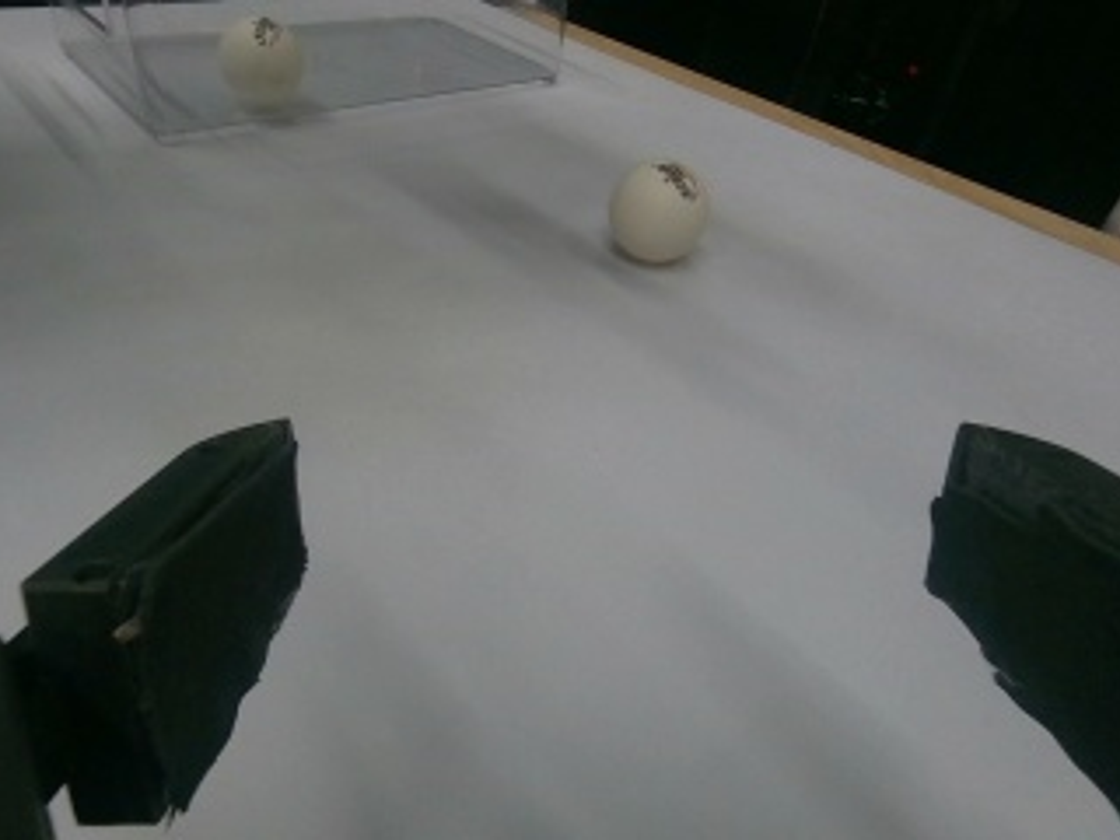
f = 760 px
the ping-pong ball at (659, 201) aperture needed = 0.038 meters.
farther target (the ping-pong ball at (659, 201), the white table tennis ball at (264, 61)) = The white table tennis ball.
